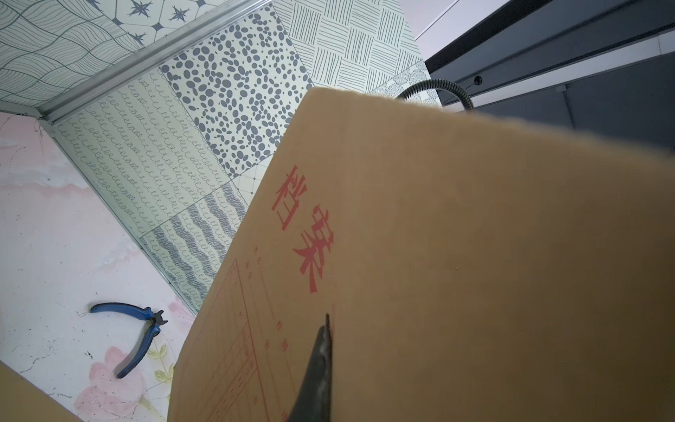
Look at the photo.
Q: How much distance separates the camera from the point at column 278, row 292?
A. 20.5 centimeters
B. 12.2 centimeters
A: B
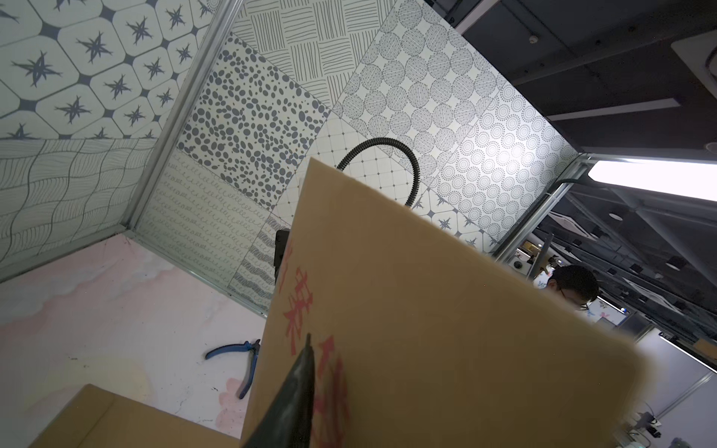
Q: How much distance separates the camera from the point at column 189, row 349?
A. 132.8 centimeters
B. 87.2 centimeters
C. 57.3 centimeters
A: C
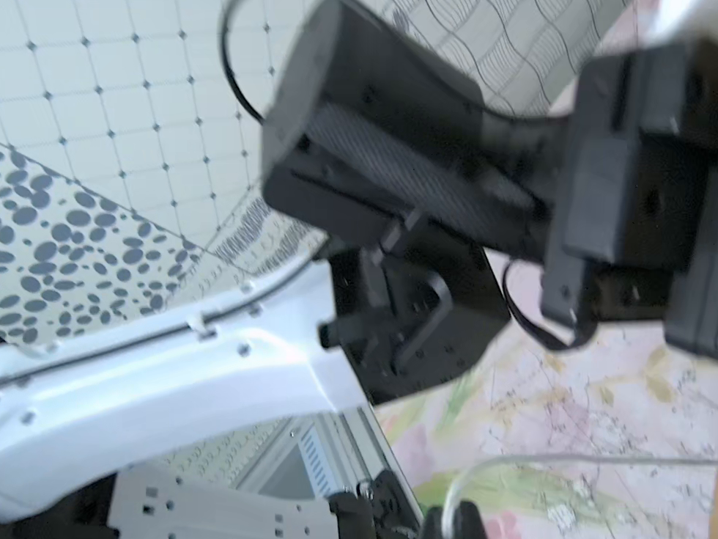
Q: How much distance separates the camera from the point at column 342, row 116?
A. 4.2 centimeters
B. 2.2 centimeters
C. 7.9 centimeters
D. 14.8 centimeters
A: D
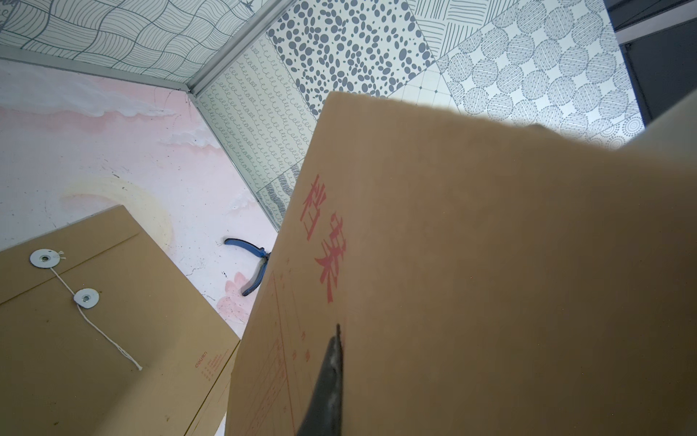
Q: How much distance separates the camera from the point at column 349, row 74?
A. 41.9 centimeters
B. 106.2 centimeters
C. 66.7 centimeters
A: C
